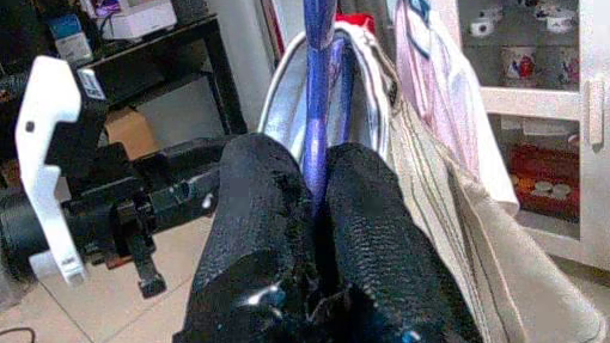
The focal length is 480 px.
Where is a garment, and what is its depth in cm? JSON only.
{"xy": [441, 87], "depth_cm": 60.3}
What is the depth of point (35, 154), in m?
0.213
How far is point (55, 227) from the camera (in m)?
0.226
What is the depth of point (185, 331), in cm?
6.3
